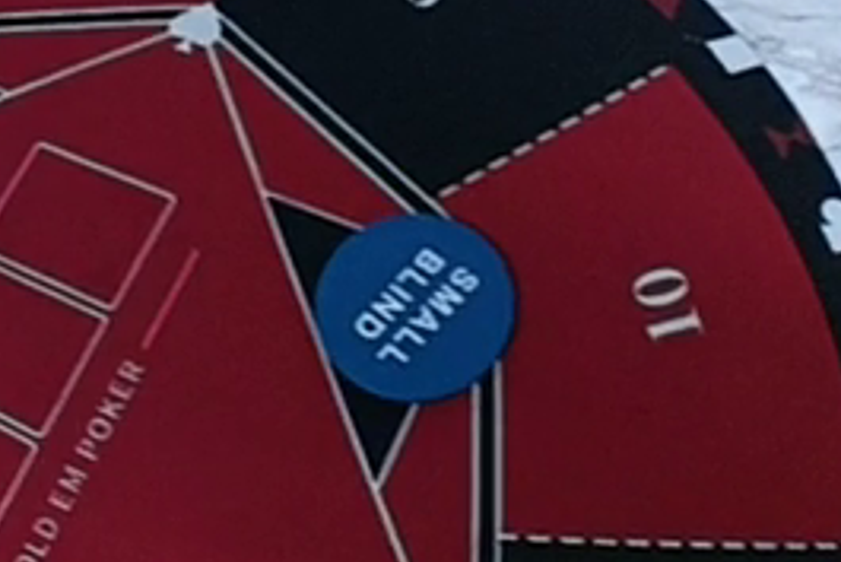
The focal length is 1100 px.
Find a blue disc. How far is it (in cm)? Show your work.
Position in the image: (414, 300)
Edge pixels: (315, 309), (515, 309)
Size in the image = 515 - 315 = 200 px
Physical size ≈ 4.9 cm
Distance = focal length × physical size / size in the image = 1100 × 4.9 / 200 = 26.9 cm
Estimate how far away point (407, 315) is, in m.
0.261
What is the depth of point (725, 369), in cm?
25.0
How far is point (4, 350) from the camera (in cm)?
27.1
